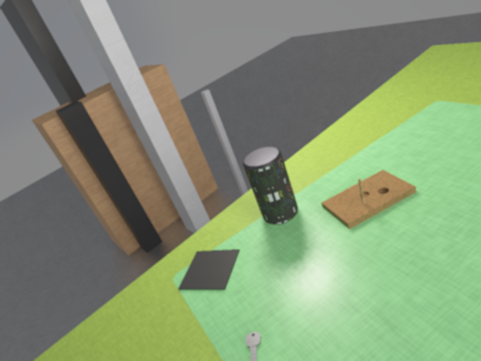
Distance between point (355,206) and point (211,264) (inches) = 10 in
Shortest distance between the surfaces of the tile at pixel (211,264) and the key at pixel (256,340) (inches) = 4 in
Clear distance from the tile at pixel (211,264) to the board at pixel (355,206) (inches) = 6 in
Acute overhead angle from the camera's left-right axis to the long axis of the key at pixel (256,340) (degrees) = 87 degrees
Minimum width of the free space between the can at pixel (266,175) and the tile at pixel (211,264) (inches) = 3 in
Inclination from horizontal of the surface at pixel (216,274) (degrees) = 0 degrees
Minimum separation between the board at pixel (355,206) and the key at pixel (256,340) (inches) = 8 in
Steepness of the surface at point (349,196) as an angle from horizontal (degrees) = 0 degrees
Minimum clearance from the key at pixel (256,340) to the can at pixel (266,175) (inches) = 8 in
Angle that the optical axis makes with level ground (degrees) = 29 degrees
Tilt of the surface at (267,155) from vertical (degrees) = 90 degrees
